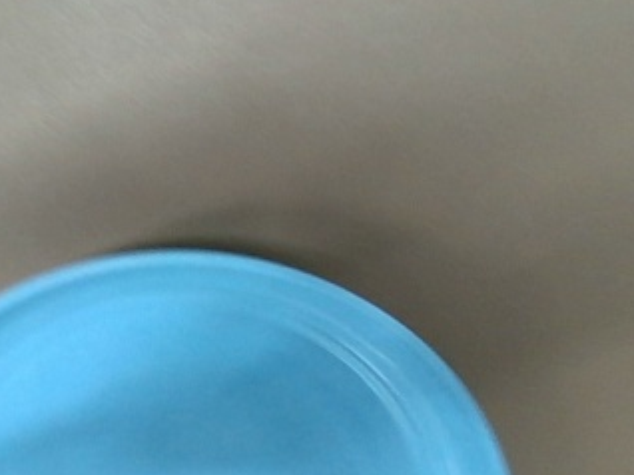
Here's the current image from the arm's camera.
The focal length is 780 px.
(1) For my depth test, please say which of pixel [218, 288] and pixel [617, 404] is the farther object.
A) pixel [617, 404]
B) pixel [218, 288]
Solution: A
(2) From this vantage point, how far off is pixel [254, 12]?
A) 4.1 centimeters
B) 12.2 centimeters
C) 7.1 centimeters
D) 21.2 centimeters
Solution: D
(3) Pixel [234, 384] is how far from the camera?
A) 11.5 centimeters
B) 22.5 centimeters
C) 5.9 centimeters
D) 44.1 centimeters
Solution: B
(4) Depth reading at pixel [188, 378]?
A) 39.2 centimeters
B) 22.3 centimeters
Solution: B
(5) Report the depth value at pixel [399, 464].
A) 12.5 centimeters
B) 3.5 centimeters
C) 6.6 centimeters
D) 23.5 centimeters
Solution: D
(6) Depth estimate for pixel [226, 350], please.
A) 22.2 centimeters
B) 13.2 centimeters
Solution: A
